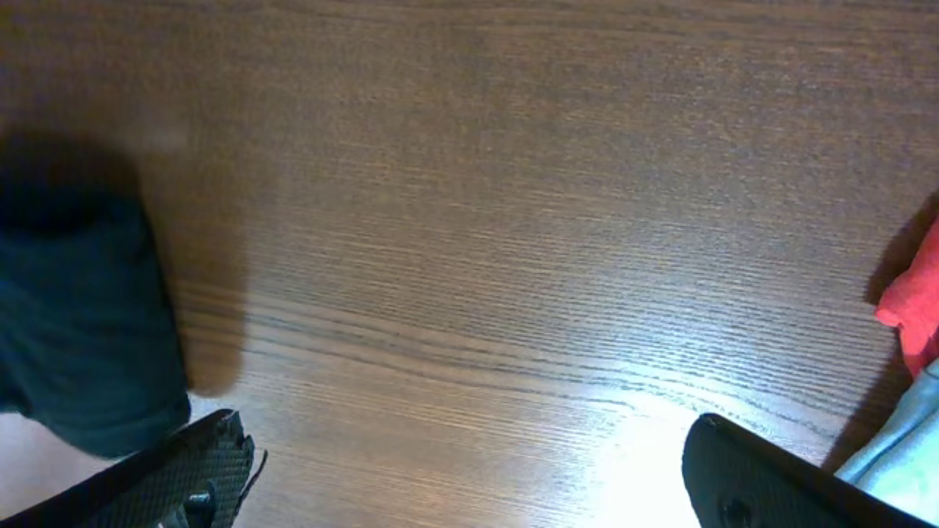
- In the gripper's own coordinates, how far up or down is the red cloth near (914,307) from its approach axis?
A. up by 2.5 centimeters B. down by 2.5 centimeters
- B.
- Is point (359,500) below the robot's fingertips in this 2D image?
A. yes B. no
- A.
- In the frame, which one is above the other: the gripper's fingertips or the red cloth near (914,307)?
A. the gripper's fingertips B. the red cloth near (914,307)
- B.
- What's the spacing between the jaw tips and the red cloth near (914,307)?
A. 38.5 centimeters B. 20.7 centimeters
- B.
